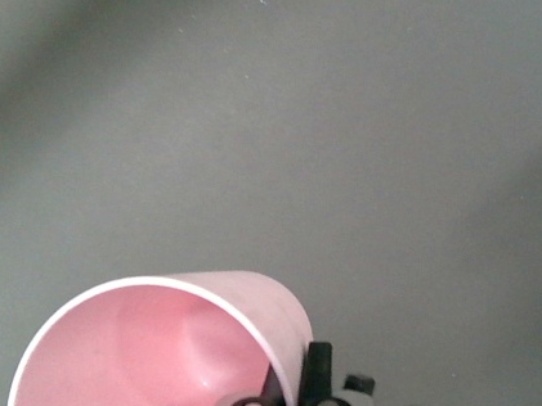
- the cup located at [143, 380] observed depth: 18.2 cm
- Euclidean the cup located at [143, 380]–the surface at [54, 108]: 54.9 cm
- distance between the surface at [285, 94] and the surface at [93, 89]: 24.0 cm
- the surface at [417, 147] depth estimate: 53.0 cm
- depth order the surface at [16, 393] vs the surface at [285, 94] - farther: the surface at [285, 94]
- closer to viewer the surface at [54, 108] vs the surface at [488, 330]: the surface at [488, 330]
